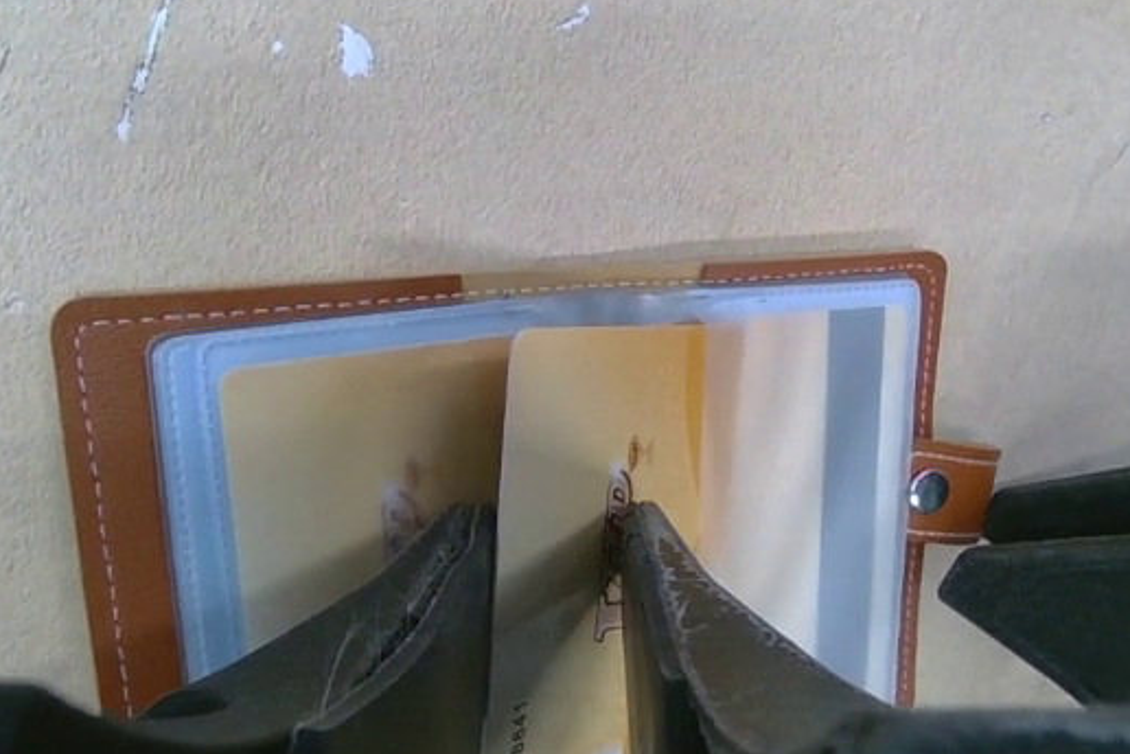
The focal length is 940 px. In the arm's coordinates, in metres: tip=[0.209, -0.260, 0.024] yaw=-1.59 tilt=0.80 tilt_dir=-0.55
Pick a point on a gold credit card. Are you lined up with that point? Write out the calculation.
Gold credit card: at (594, 424)
Where the gripper would land if lowered vertically: (556, 525)
Offset right in the image ≈ 0.006 m
Offset up in the image ≈ 0.016 m
Image right, in the arm's axes = (cos(yaw), sin(yaw)) = (cos(-1.59), sin(-1.59)) = (-0.019, -1.000)
Image up, in the arm's axes = (-sin(yaw), cos(yaw)) = (1.000, -0.019)
Move = offset right · image right + offset up · image up = 0.006 · (-0.019, -1.000) + 0.016 · (1.000, -0.019) = (0.016, -0.006) m
Goal = tip + move = (0.209, -0.260) + (0.016, -0.006) = (0.225, -0.266) m
Distance to move = √(0.016² + (-0.006)²) = 0.017 m
Lined up (within 0.02 m)? 0.017 < 0.02, so yes
